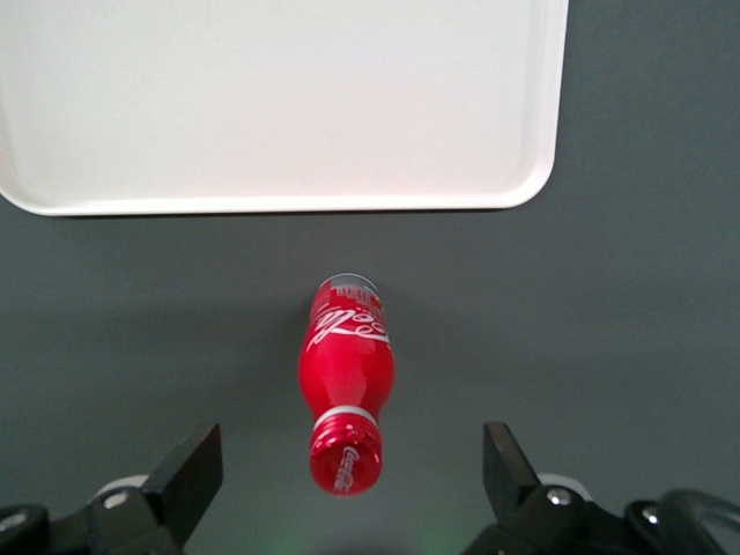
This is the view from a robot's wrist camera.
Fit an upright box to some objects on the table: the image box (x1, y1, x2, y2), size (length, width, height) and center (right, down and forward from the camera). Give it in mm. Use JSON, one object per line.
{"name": "red coca-cola bottle", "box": [298, 274, 394, 496], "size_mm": [45, 42, 178], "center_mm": [-14, 36, 255]}

